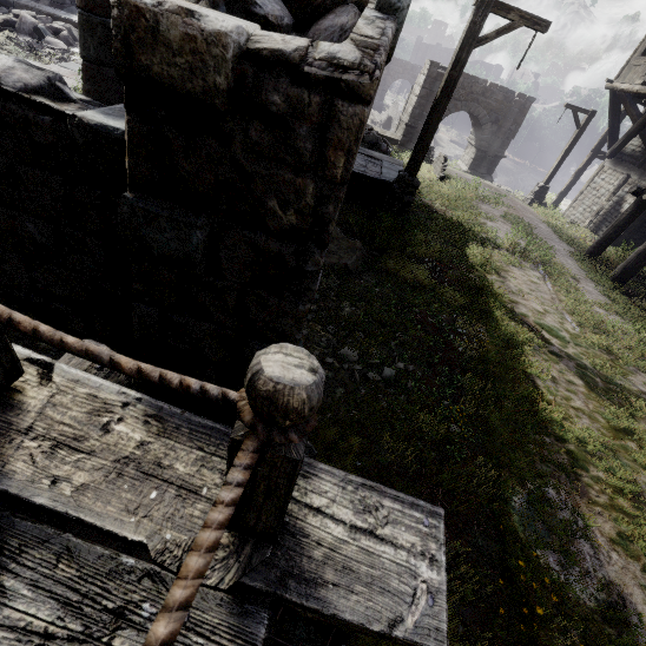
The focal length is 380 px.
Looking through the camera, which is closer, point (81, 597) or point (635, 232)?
point (81, 597)

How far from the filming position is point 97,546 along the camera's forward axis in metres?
1.17

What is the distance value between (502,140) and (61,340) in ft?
107

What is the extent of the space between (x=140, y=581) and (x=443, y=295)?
22.4 ft

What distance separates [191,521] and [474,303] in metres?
7.18

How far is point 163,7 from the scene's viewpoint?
1833mm

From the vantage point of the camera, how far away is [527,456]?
457 cm

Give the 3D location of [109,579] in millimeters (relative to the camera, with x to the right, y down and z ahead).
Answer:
(-653, 780, 1116)

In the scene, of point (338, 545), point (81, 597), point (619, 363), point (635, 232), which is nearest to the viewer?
point (81, 597)

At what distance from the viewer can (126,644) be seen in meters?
1.03

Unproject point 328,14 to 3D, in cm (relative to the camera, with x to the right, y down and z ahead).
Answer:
(3, -215, 265)

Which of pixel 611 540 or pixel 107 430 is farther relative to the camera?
pixel 611 540

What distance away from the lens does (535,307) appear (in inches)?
318

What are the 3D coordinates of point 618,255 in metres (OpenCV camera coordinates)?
(10.38, -2.38, 13.72)

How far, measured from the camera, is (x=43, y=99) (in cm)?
255

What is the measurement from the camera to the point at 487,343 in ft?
21.1

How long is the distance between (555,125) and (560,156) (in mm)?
51244

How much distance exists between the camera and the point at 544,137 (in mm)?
63582

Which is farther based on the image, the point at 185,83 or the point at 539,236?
the point at 539,236

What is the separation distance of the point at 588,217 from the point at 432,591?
23038 mm

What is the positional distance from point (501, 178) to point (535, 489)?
192 feet

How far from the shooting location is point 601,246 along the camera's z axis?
13291 millimetres

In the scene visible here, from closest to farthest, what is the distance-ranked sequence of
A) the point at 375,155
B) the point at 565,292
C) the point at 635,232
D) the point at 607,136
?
the point at 565,292 < the point at 375,155 < the point at 635,232 < the point at 607,136
